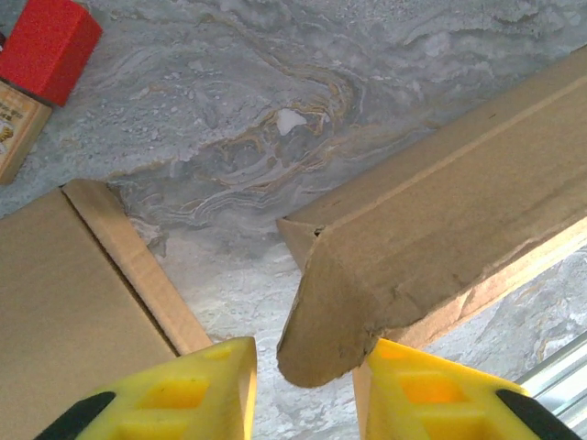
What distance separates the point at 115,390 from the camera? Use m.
0.064 m
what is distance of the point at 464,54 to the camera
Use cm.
28.5 cm
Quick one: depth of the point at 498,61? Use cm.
29.0 cm
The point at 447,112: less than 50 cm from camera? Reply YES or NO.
YES
